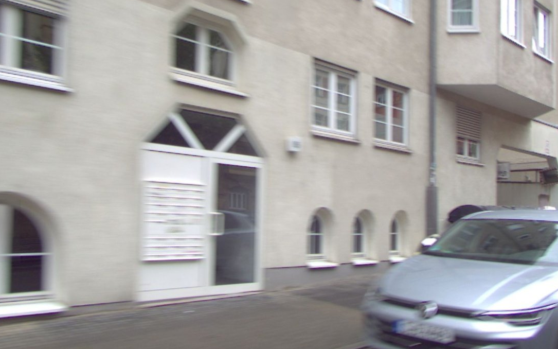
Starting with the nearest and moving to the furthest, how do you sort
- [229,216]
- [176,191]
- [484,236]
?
[484,236] < [176,191] < [229,216]

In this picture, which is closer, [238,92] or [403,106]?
[238,92]

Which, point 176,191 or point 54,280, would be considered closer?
point 54,280

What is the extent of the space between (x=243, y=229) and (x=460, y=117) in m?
6.54

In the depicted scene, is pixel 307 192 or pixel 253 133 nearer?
pixel 253 133

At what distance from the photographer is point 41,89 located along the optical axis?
5894mm

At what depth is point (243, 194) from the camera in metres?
9.05

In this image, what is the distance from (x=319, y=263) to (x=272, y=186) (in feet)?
5.68

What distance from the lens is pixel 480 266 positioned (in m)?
4.66

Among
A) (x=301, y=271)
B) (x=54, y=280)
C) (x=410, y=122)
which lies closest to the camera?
(x=54, y=280)

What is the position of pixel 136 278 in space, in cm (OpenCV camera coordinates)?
(-187, 130, 654)

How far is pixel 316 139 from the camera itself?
8.98 meters

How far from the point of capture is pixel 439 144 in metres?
11.7

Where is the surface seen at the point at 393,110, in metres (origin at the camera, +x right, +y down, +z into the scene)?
(2.54, -1.36, 11.58)

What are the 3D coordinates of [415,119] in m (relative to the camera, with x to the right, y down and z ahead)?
(2.92, -1.13, 11.13)

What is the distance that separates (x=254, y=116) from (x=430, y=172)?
5.05m

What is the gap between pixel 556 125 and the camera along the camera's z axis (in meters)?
16.5

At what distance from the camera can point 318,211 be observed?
9296 mm

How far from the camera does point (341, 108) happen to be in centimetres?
997

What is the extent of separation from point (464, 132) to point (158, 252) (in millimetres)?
8607

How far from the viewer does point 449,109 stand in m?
12.1

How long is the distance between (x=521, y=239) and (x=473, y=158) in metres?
6.17

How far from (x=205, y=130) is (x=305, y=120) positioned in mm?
2255
